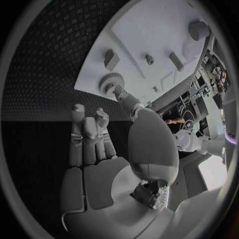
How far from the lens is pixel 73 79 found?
0.356 feet

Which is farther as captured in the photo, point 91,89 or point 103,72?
point 91,89

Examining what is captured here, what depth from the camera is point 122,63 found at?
0.372 feet

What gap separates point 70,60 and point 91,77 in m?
0.05

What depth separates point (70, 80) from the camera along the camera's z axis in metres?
0.10

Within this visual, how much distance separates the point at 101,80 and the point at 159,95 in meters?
0.33

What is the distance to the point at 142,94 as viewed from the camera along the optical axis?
0.26 metres

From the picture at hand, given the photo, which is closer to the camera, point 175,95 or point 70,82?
point 70,82

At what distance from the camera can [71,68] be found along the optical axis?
0.09 metres

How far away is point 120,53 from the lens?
0.312 ft

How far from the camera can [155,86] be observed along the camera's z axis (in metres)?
0.23

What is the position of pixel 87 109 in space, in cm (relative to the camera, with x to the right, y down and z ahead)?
(-10.3, -2.6, 21.6)

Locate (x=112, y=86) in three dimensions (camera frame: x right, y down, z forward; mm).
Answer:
(-11, -55, 135)

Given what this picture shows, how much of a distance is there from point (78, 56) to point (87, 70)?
0.03m

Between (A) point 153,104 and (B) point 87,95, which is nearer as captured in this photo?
(B) point 87,95

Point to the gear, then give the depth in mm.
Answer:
(111, 82), 133 mm

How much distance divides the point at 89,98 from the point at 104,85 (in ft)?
0.21

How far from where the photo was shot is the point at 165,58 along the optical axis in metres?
0.11
